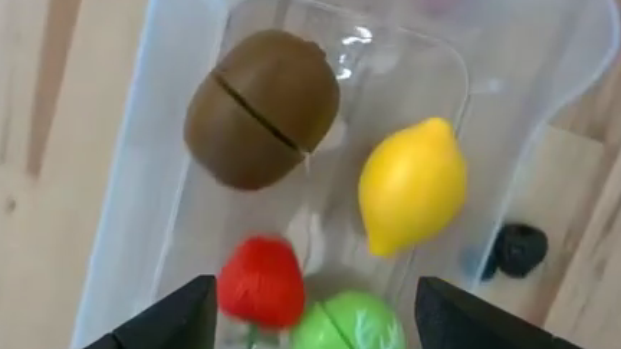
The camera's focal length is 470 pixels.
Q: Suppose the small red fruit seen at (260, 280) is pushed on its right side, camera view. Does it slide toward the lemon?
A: no
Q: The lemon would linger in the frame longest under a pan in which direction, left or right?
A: right
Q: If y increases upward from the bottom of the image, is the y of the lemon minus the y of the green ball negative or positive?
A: positive
